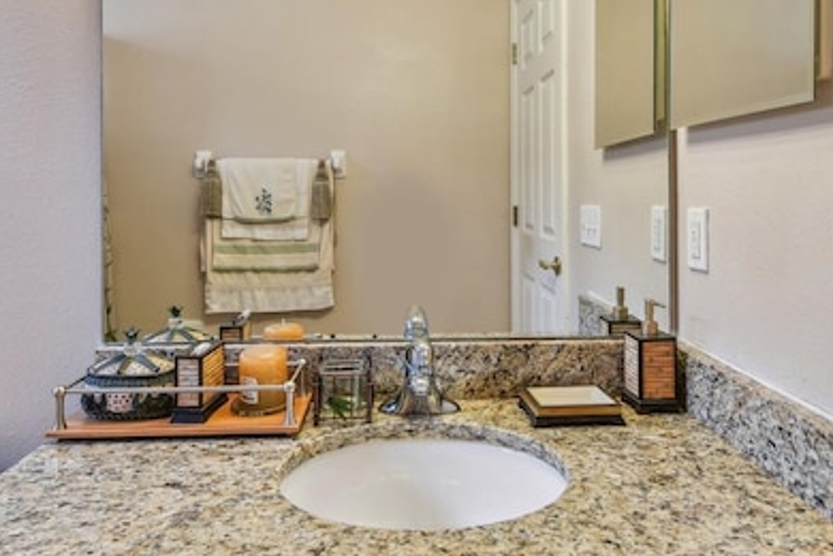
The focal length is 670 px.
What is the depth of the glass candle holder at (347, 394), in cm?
114.8
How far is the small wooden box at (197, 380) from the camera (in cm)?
109.5
